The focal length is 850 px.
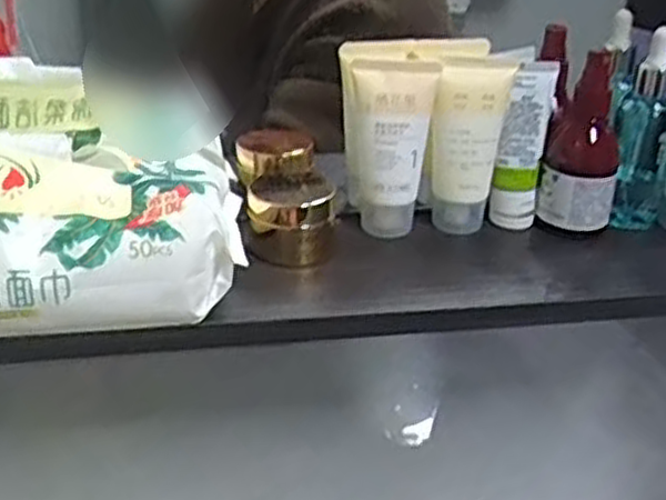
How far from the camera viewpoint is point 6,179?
40.4 centimetres

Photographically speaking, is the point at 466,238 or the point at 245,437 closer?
the point at 466,238

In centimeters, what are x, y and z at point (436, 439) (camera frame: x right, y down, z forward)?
(9.3, 17.0, 76.4)

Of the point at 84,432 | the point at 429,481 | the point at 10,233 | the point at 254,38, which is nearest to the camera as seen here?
the point at 10,233

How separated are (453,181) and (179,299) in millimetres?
193

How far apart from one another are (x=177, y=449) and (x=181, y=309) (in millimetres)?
298

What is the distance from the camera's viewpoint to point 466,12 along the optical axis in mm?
2520

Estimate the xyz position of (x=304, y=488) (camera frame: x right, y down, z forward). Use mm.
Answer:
(-24, 199, 709)

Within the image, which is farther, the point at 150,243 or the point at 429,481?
the point at 429,481

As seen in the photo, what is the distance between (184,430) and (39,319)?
29.5 cm

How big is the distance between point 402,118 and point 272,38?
53.9 cm

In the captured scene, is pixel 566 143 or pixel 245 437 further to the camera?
pixel 245 437

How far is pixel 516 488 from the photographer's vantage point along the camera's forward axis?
78.1 cm

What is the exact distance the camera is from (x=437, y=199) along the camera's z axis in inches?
20.92

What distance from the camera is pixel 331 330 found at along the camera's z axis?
17.45 inches

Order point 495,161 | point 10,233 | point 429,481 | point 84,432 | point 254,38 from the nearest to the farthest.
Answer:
1. point 10,233
2. point 495,161
3. point 84,432
4. point 429,481
5. point 254,38

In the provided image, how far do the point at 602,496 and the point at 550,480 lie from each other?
0.05m

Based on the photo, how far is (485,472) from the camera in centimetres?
77.7

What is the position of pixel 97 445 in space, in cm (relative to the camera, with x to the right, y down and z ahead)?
(-18.7, 15.4, 67.1)

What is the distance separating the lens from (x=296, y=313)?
17.13 inches

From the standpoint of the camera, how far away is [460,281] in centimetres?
48.4

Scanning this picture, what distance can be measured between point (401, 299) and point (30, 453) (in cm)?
36.2

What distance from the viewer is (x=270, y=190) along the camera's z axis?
51.6 cm
